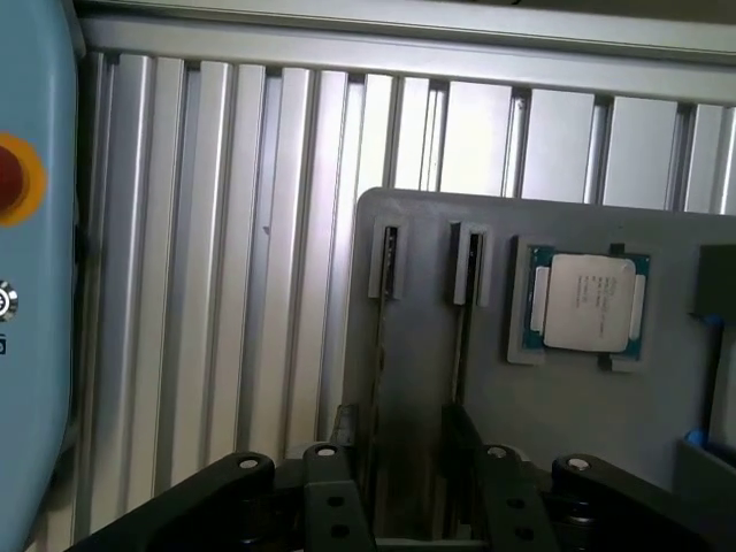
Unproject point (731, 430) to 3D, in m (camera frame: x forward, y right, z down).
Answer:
(0.195, 0.159, 0.065)

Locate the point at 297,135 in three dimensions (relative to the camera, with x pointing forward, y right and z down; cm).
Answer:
(22.2, -3.4, -7.2)

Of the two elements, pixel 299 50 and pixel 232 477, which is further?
pixel 299 50

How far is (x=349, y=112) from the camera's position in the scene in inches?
8.76

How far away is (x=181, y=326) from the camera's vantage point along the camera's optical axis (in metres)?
0.227

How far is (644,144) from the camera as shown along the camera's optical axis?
21.6 cm

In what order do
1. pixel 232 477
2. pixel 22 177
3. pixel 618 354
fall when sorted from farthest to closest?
pixel 618 354
pixel 22 177
pixel 232 477

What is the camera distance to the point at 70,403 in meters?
0.200

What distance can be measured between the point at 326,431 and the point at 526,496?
0.502 feet

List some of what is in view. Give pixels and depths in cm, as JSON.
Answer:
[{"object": "slotted matte grey tray", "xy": [436, 219], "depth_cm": 21.2}, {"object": "ram", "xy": [382, 344], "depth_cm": 21.4}]

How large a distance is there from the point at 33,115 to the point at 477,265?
19.0 centimetres

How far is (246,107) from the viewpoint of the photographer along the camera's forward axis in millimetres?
222

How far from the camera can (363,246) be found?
21.4cm

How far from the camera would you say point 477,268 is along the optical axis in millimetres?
188

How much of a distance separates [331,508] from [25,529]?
195 millimetres

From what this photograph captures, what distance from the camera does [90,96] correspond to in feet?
0.729

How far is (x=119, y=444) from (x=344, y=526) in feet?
0.652

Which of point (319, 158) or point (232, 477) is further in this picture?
point (319, 158)
